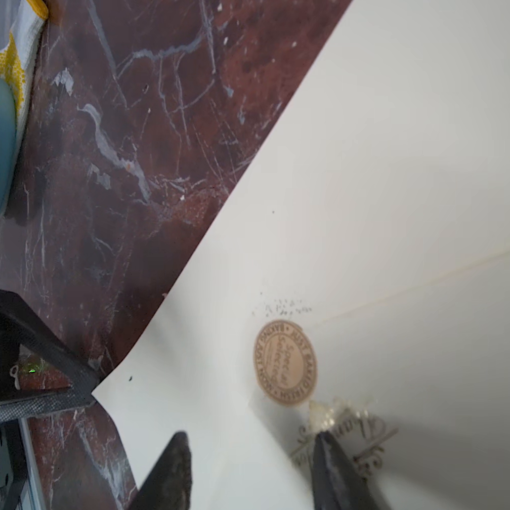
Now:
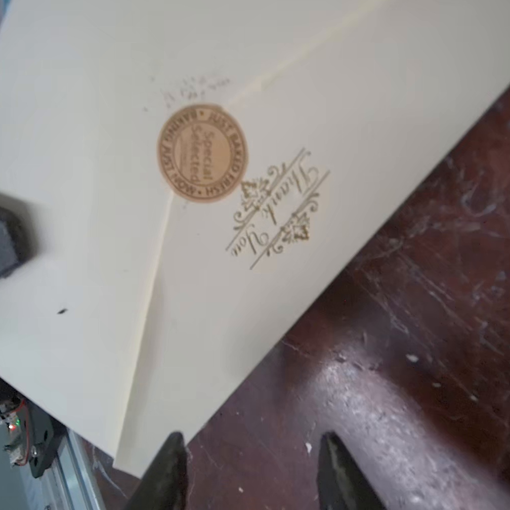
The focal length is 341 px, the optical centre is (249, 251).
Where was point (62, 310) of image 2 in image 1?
moved
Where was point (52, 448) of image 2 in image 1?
[14, 494]
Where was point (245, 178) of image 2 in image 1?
moved
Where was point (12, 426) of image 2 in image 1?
out of view
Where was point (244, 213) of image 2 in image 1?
moved
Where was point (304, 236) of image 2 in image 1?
moved
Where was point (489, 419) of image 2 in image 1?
out of view
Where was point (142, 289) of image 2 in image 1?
moved
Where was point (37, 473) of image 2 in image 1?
out of view
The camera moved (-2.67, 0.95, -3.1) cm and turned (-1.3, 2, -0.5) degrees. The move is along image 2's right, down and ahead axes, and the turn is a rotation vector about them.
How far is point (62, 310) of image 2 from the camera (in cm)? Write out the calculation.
In image 1: it moved, so can't triangulate
Depth ≈ 11.2 cm
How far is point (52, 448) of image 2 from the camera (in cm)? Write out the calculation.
In image 1: (14, 494)
Lens distortion: small, but non-square pixels can throw off triangulation
Depth ≈ 30.2 cm
